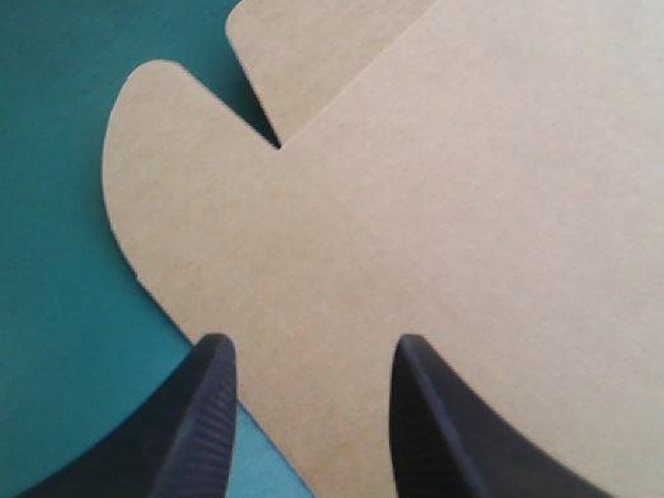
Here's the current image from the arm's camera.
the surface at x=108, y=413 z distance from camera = 29.3 centimeters
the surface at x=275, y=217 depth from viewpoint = 34.6 centimeters
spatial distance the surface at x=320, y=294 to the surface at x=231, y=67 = 16.8 centimeters
